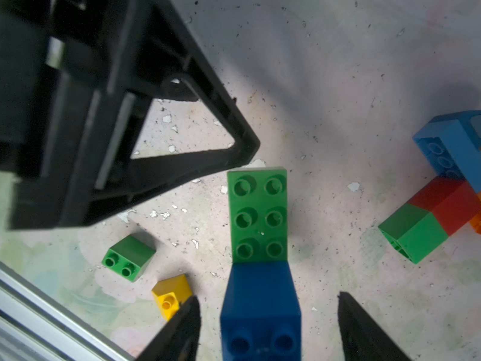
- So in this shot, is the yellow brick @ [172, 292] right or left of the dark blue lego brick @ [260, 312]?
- left
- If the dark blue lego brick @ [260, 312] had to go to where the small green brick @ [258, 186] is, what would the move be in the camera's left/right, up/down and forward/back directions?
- 0.1 centimetres left / 4.6 centimetres up / 2.7 centimetres forward
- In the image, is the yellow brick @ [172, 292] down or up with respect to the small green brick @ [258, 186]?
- down
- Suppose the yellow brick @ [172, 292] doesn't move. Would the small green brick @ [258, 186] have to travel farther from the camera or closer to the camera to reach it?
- farther
